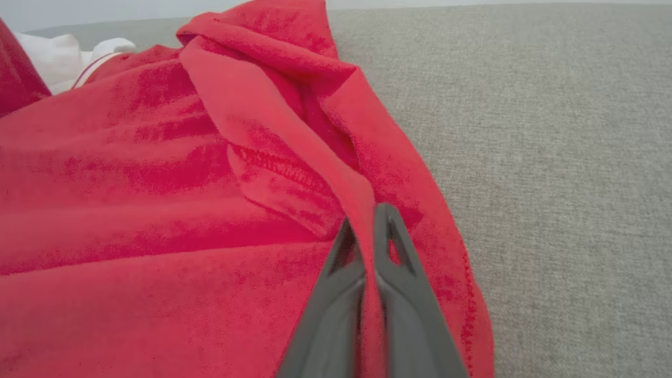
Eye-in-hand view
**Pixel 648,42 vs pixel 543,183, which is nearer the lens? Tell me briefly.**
Out of pixel 648,42 and pixel 543,183, closest to the camera is pixel 543,183.

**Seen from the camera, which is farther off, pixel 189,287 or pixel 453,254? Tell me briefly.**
Of pixel 189,287 and pixel 453,254, the more distant from the viewpoint is pixel 189,287.

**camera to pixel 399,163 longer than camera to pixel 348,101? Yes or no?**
No

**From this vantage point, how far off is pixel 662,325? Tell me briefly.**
In this image, the depth of pixel 662,325 is roughly 10.9 centimetres.

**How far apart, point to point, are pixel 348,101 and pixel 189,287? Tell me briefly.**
Measured point to point, pixel 348,101 and pixel 189,287 are 10.7 centimetres apart.

